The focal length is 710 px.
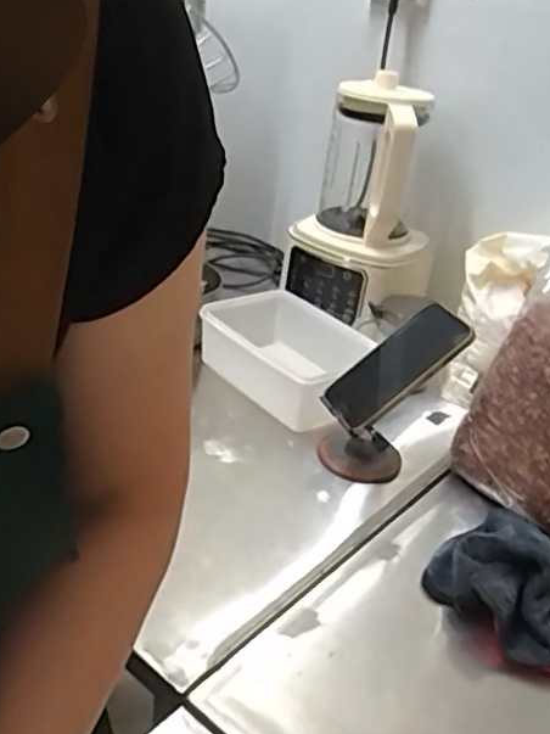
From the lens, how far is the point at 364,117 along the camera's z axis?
928mm

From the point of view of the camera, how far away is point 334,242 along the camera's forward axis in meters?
0.993

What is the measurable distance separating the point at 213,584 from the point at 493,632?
239 millimetres

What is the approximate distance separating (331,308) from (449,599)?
1.534 ft

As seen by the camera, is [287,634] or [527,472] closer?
[287,634]

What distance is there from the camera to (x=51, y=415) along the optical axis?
10.22 inches

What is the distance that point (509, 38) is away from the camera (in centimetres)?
94.2

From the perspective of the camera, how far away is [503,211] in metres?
0.999

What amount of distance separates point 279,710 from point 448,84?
86.0cm

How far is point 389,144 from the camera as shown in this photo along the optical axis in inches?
35.24

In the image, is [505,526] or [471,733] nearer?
[471,733]

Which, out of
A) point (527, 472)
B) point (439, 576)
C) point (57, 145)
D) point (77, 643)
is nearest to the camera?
point (57, 145)

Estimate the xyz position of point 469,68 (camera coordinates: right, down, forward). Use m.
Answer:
(0.265, -0.406, 0.992)

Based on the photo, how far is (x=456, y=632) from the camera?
59.5cm

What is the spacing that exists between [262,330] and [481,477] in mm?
411

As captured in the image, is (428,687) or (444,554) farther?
(444,554)

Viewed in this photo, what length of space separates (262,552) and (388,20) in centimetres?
75.3

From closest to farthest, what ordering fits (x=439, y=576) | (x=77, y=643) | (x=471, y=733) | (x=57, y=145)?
1. (x=57, y=145)
2. (x=77, y=643)
3. (x=471, y=733)
4. (x=439, y=576)

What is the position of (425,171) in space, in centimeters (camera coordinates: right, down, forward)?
(22.2, -28.8, 106.3)

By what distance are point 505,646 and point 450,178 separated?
2.272 ft

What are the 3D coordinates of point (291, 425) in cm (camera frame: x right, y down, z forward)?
(1.9, 6.8, 82.1)

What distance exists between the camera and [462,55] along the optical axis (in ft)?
3.264

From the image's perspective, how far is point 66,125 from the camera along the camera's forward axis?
0.234 m
